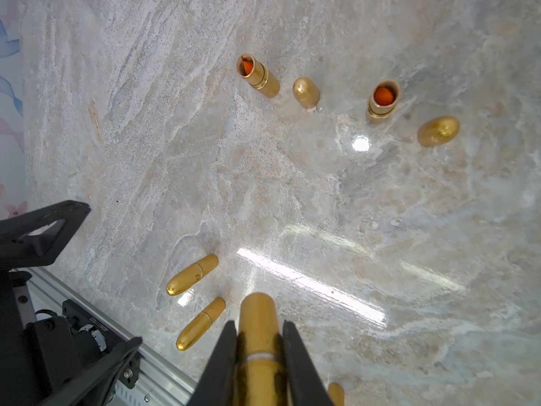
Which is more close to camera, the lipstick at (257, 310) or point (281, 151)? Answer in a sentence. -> Of the lipstick at (257, 310) and point (281, 151), the lower depth value goes to the lipstick at (257, 310).
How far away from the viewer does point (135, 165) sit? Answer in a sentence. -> The image puts point (135, 165) at a depth of 310 millimeters.
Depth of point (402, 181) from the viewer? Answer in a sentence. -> The z-distance from the camera to point (402, 181) is 200 millimeters.
